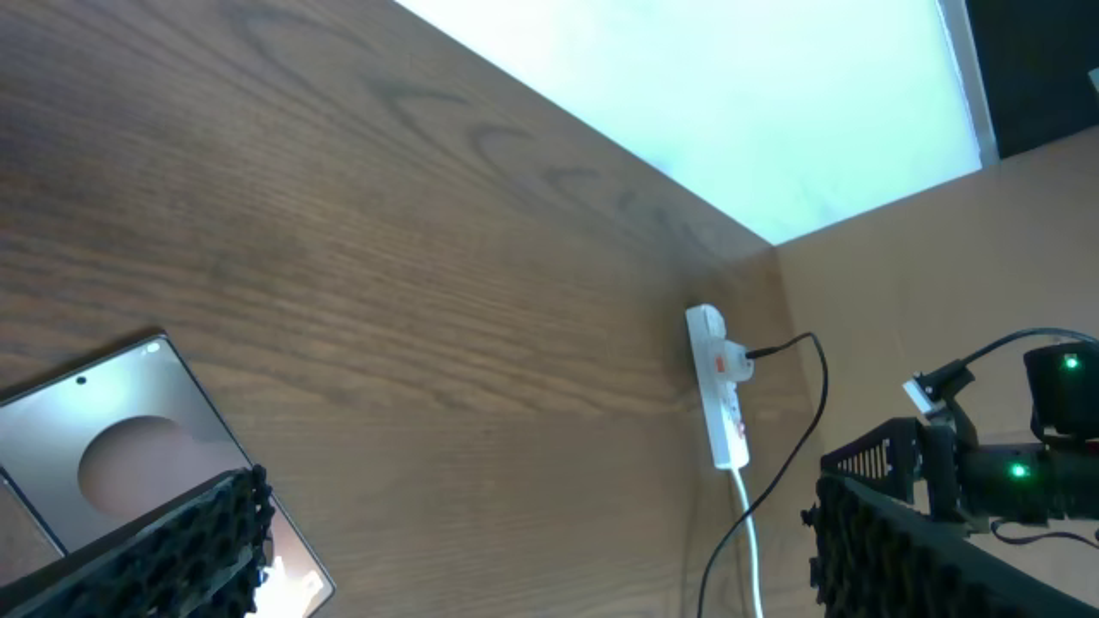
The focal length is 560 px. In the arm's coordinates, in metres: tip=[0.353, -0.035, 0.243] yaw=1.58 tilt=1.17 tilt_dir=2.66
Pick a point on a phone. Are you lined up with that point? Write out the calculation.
Phone: pixel (115, 436)
Where the gripper would land if lowered straight down: (125, 561)
Error right in the picture ≈ -0.022 m
Error up in the picture ≈ 0.050 m
Picture right, in the arm's axes = (cos(yaw), sin(yaw)) = (cos(1.58), sin(1.58)) = (-0.009, 1.000)
Picture up, in the arm's axes = (-sin(yaw), cos(yaw)) = (-1.000, -0.009)
Move = error right * picture right + error up * picture up = -0.022 * (-0.009, 1.000) + 0.050 * (-1.000, -0.009) = (-0.050, -0.022) m
New position = tip + move = (0.353, -0.035) + (-0.050, -0.022) = (0.303, -0.057) m
Length of the move = sqrt((-0.050)^2 + (-0.022)^2) = 0.055 m
Lined up (within 0.02 m)? 0.055 >= 0.02, so no
